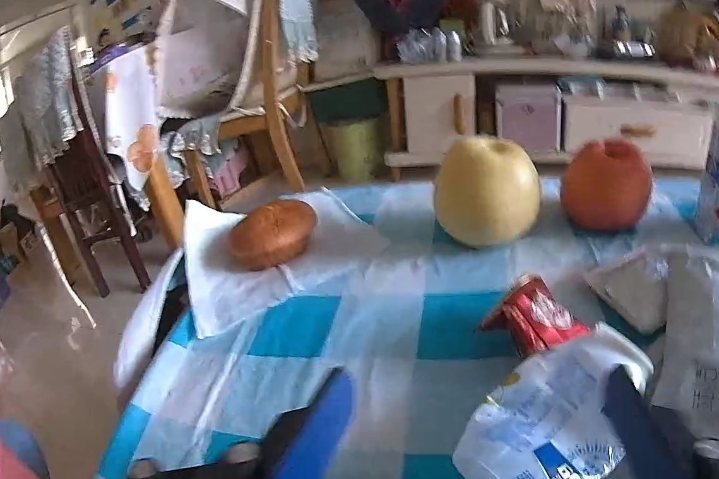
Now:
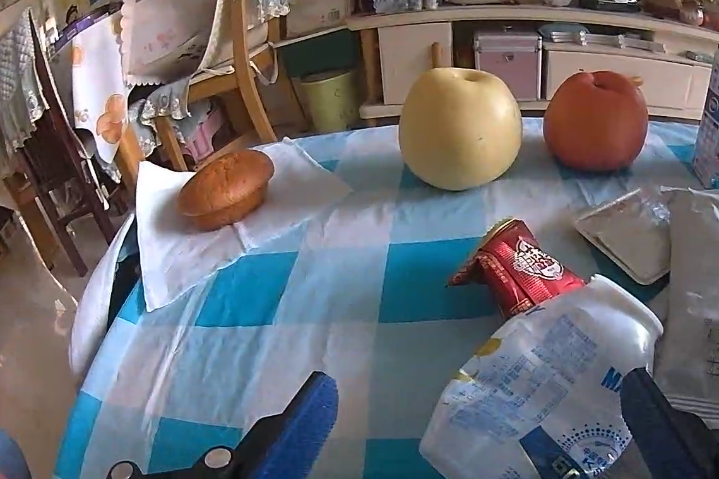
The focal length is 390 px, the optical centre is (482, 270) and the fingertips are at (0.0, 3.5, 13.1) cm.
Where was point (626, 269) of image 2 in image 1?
[628, 319]
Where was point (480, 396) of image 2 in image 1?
[503, 417]
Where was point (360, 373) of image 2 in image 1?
[400, 399]
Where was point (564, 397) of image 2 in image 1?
[569, 419]
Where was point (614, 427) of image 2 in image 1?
[609, 445]
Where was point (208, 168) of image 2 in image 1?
[257, 213]
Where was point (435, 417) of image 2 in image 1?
[466, 434]
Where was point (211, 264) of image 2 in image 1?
[258, 300]
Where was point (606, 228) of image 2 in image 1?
[612, 283]
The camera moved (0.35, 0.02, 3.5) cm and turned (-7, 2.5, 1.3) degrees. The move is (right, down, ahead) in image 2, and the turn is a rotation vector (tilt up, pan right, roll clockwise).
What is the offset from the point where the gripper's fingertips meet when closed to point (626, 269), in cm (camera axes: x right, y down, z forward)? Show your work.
Same point in image 1: (628, 319)
Lens distortion: too large to triangulate
Depth ≈ 18.6 cm
Right of the camera ≈ 7.2 cm
Down from the camera ≈ 0.0 cm
From the fingertips = (right, down, depth) - fingertips = (7.2, 0.0, 18.6) - (0.0, 3.5, 13.1) = (7.2, -3.5, 5.5) cm
If I closed now, would that point be between the fingertips? no
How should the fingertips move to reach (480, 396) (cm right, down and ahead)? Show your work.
Same point in image 1: (503, 417)
Lens distortion: too large to triangulate
Depth ≈ 11.6 cm
Right of the camera ≈ -0.1 cm
Down from the camera ≈ 3.9 cm
From the fingertips = (right, down, depth) - fingertips = (-0.1, 3.9, 11.6) - (0.0, 3.5, 13.1) = (-0.1, 0.4, -1.5) cm
If I closed now, would that point be between the fingertips? yes
